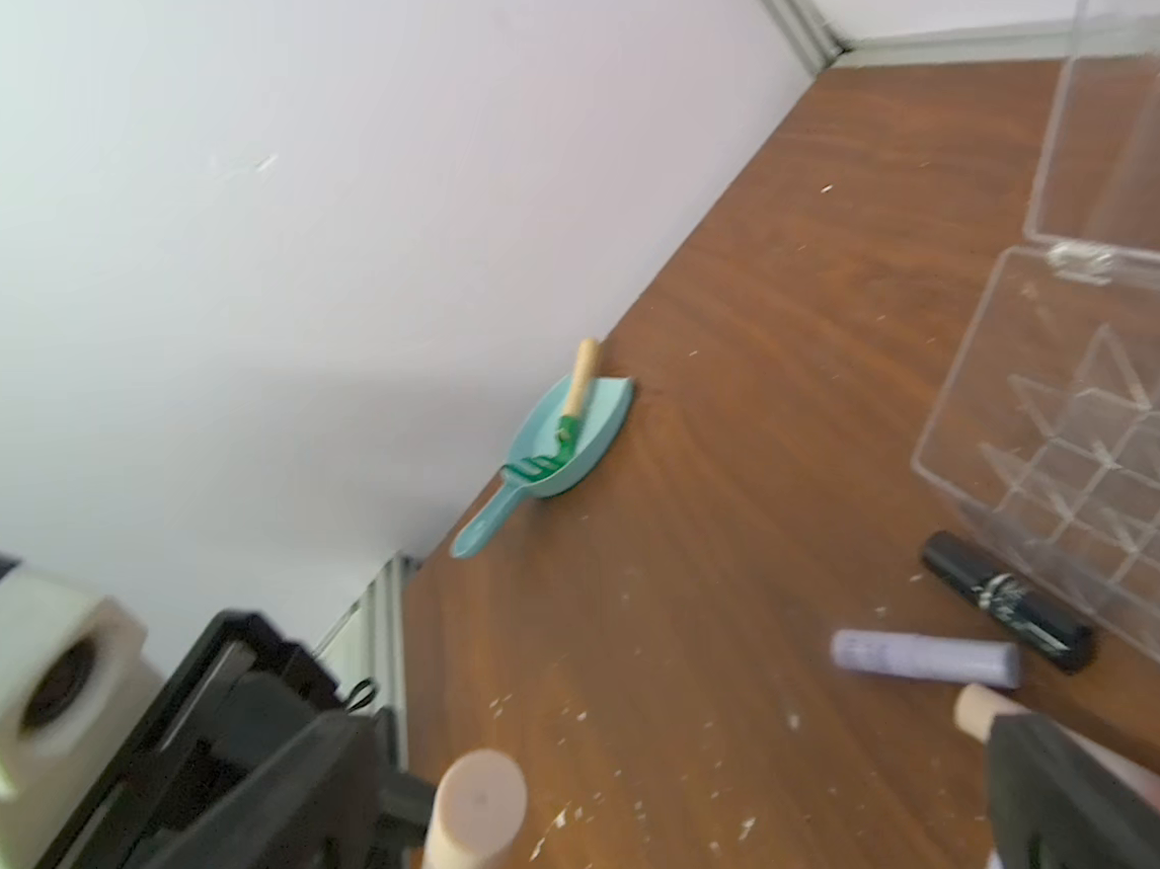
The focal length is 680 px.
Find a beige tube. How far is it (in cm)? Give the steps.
Location: (479, 792)
Edges: (432, 817), (507, 851)
Size in pixels = √((507 − 432)² + (851 − 817)²) = 82 px
Actual size ≈ 1.7 cm
Depth = focal length × actual size / size in pixels = 680 × 1.7 / 82 = 14.1 cm
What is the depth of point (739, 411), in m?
0.520
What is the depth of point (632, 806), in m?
0.384
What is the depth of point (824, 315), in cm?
51.7
